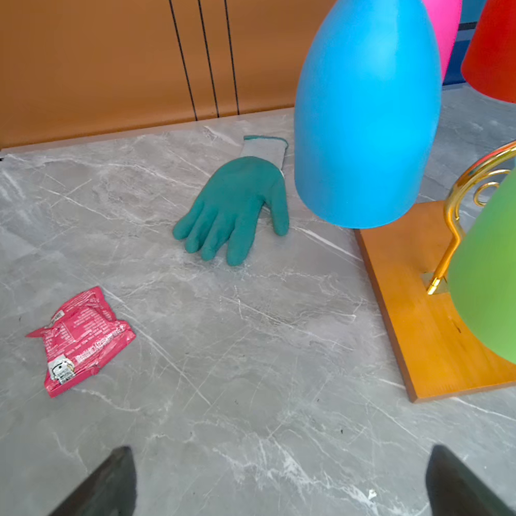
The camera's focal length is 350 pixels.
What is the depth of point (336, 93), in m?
0.16
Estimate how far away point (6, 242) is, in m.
0.43
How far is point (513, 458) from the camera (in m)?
0.30
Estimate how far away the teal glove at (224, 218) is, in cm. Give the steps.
Actual span ≈ 15.4 cm
Edges: (184, 245), (283, 180)
Span in pixels = √((283 - 184)² + (245 - 180)²) = 118 px
Depth = focal length × actual span / span in pixels = 350 × 15.4 / 118 = 45.7 cm
